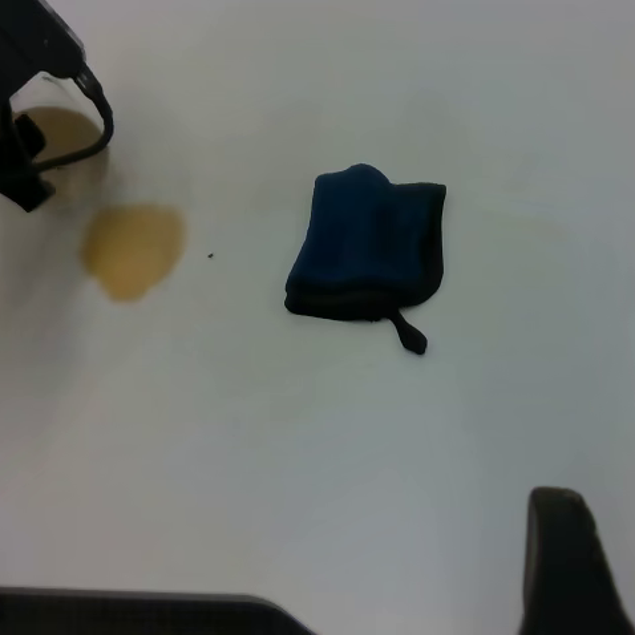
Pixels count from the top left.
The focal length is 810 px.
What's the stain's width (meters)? 0.074
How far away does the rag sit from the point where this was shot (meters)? 0.564
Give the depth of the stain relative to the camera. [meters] 0.605
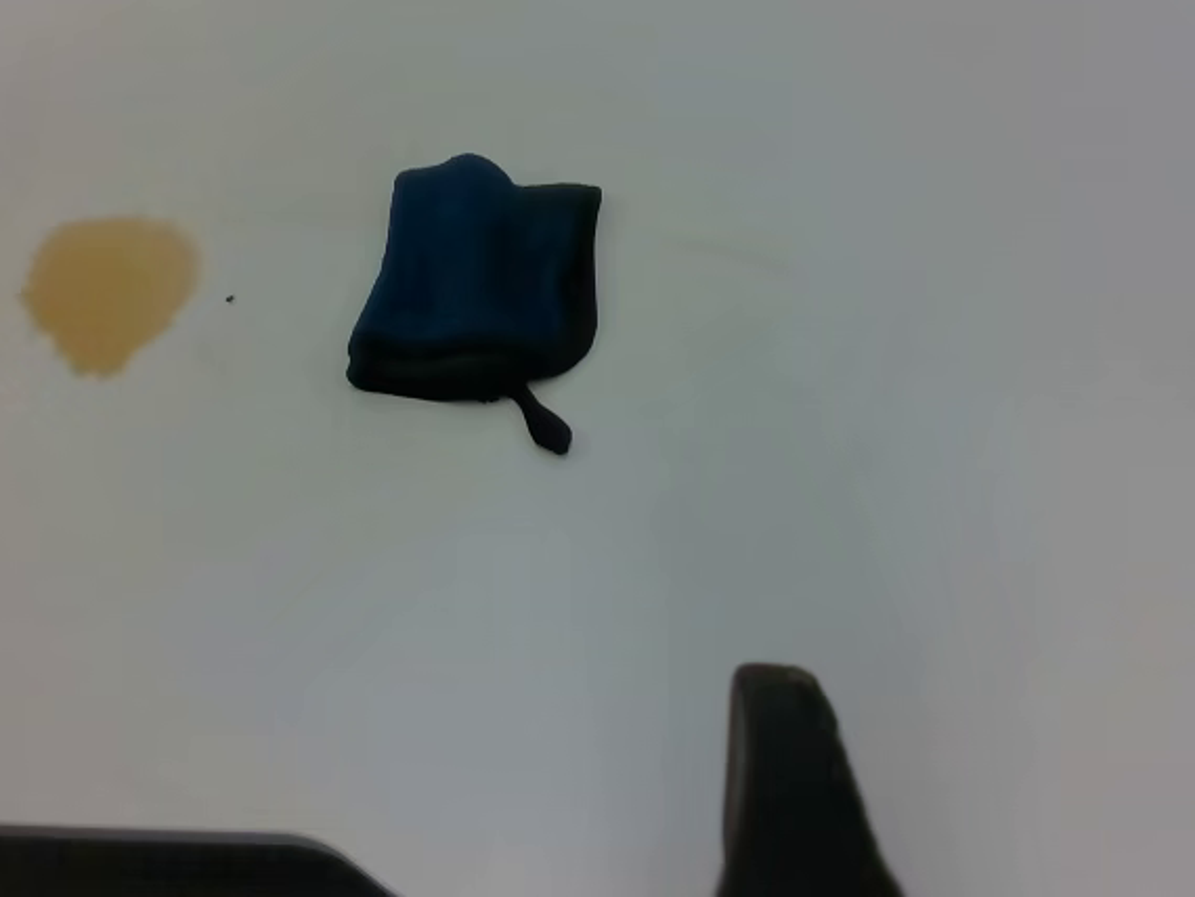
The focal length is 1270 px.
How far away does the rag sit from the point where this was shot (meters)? 0.566
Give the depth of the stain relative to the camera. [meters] 0.604
